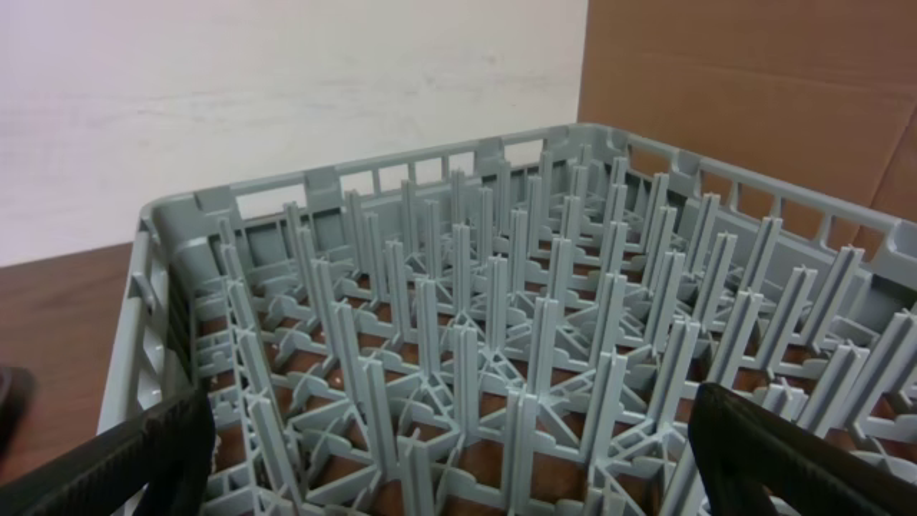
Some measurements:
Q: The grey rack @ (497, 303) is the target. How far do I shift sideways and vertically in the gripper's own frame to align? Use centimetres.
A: 2.9 cm to the right and 9.3 cm down
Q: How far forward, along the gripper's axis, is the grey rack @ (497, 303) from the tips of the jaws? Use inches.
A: 8.3 in
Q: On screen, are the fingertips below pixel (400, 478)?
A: no
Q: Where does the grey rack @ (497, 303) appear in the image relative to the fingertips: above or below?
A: above
